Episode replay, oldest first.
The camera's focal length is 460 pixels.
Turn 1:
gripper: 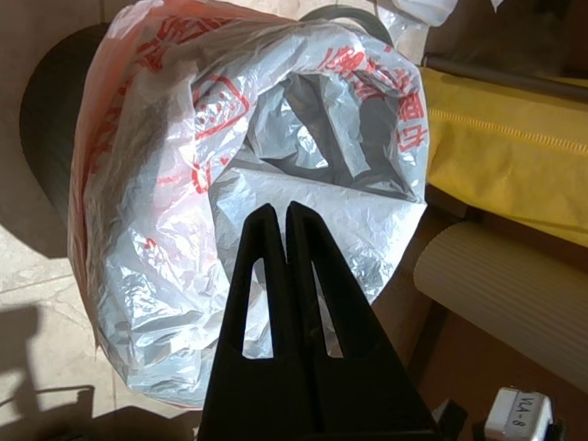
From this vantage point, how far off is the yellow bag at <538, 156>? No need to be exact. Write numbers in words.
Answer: twenty-four inches
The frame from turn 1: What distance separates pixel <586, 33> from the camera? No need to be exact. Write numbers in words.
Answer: twenty-eight inches
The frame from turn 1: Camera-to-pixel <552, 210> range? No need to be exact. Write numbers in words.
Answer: twenty-four inches
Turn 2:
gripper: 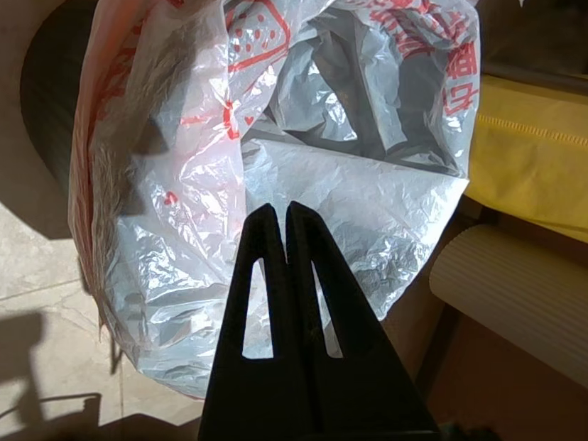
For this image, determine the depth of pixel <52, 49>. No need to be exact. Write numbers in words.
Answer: fourteen inches
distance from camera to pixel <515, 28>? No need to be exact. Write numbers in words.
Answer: twenty-nine inches
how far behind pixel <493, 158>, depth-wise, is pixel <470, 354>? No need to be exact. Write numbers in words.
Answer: twenty inches
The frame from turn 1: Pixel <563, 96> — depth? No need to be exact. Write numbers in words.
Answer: twenty-four inches
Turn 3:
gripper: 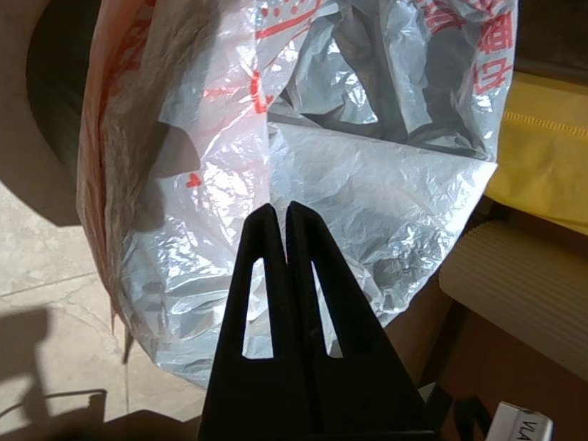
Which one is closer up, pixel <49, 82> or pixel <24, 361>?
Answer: pixel <49, 82>
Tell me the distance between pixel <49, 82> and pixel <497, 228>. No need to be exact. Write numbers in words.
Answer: twenty-eight inches
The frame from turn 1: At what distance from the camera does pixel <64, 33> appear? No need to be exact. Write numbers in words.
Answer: fifteen inches
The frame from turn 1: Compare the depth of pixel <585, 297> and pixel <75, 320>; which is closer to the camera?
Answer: pixel <75, 320>
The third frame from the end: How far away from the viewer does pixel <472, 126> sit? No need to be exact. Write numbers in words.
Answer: twenty-six inches
